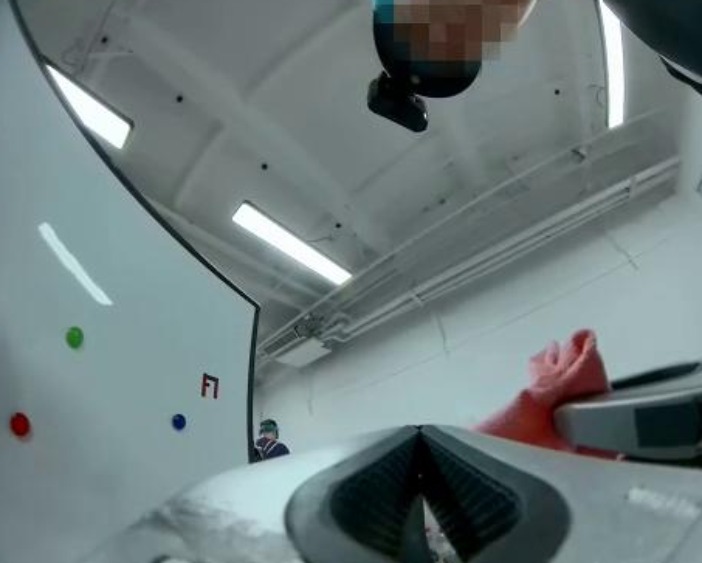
real distance the point at (600,216) to the point at (510,270):
1.44 meters
point-to-point distance the point at (395,224)–the point at (337,165):
1.06 meters
distance from camera to the point at (600,216):
1.85 meters
camera range to the point at (395,224):
3.03 meters
distance the point at (612,197) to the point at (594,222):
0.53 meters
farthest of the point at (594,222) and the point at (208,382):
the point at (594,222)
depth at the point at (612,197):
1.45 meters
